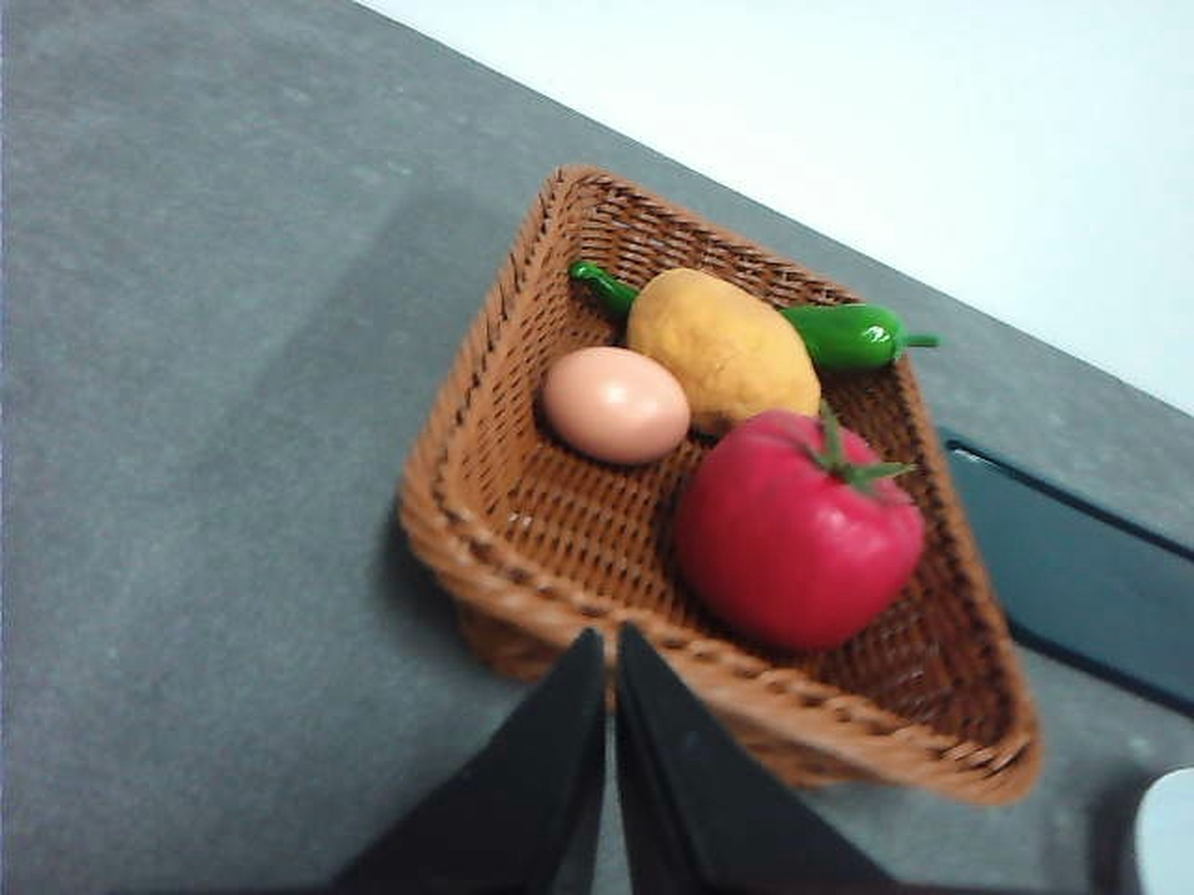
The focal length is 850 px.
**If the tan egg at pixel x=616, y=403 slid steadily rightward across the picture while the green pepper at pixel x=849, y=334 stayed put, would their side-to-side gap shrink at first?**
yes

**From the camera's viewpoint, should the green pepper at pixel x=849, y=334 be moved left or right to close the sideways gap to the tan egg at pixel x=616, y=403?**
left

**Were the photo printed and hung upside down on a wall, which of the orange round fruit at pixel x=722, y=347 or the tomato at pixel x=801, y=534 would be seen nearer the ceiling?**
the tomato

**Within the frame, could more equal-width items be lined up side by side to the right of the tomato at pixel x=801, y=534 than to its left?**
no

